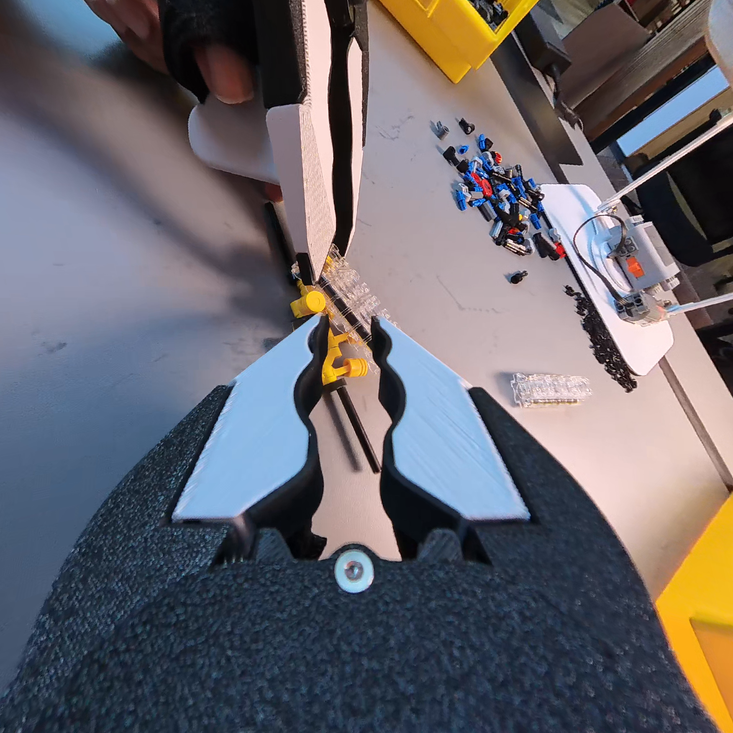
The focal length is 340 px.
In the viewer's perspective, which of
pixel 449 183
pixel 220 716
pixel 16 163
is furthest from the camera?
pixel 449 183

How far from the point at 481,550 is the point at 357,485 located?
10.8cm

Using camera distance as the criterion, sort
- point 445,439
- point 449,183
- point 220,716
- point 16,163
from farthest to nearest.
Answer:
point 449,183, point 16,163, point 445,439, point 220,716

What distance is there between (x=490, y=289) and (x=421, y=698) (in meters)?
0.26

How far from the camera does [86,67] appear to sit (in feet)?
0.49

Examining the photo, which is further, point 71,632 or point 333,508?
point 333,508

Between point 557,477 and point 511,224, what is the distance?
0.28 metres

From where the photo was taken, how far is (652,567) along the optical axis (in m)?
0.27

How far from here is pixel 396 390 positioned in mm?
100

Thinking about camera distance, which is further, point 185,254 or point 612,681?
point 185,254

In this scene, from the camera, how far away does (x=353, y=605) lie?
0.163ft

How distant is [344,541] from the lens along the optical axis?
0.15 meters

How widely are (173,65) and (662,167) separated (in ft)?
1.42

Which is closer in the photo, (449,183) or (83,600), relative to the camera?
(83,600)

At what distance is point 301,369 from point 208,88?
0.379 ft

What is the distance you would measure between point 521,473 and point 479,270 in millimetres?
224

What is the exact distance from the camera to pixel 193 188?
160 millimetres

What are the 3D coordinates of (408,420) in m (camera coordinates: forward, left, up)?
(0.086, -0.010, -0.013)

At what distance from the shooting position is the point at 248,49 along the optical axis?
0.343ft

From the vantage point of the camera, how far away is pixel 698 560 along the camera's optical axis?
28.1 centimetres

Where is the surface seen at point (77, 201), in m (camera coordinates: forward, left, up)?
(0.132, 0.119, 0.069)

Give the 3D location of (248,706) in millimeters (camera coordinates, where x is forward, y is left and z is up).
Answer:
(41, 14, -40)

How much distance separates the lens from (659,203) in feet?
5.20
